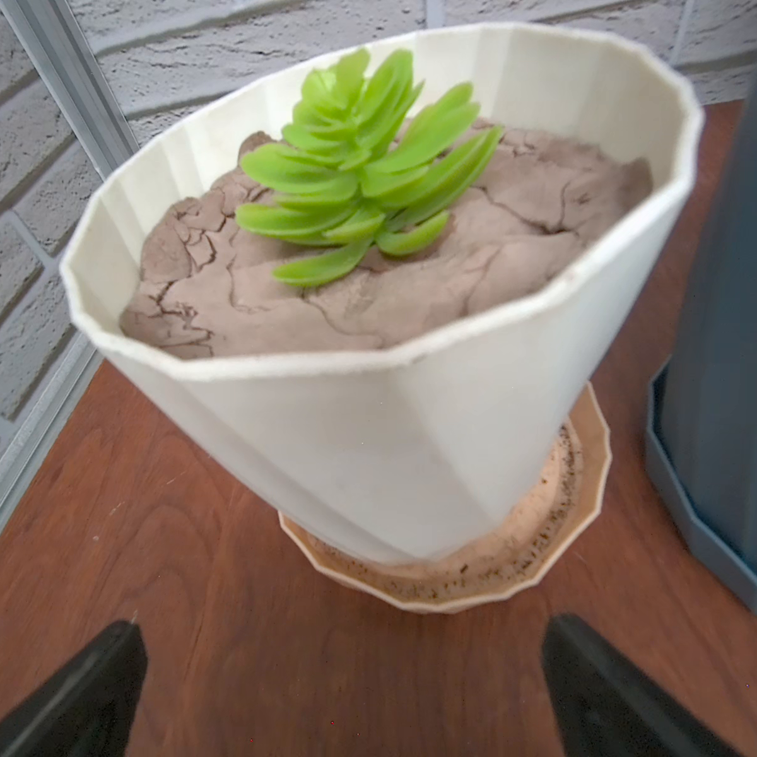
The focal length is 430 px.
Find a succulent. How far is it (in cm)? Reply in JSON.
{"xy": [358, 195], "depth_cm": 10.0}
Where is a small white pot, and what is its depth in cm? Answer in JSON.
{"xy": [392, 445], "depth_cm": 7.2}
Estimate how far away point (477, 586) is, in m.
0.16
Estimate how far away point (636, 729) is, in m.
0.07
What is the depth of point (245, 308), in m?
0.11
